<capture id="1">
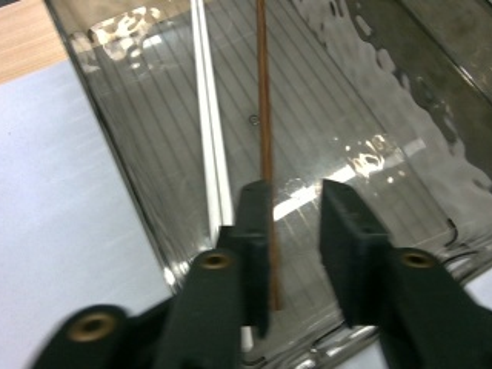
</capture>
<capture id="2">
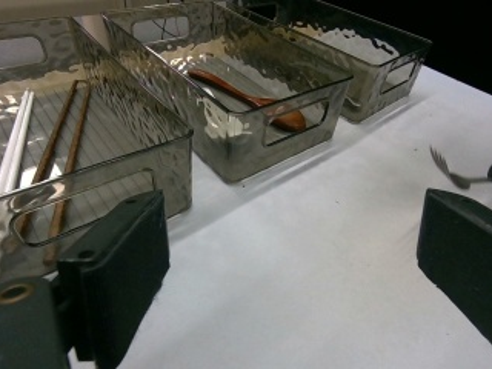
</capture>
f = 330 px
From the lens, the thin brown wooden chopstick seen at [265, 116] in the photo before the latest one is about 223 mm away.
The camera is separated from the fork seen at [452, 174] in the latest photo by 352 mm.
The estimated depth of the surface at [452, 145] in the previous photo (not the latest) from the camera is 167 mm.
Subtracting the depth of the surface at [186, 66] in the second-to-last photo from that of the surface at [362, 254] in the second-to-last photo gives -167 mm.
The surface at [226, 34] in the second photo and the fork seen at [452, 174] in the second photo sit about 346 mm from each other.
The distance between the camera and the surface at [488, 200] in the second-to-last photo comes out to 161 mm.
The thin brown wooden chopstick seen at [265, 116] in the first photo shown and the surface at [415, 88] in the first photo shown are 93 mm apart.
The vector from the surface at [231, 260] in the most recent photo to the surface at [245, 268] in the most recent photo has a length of 12 mm.
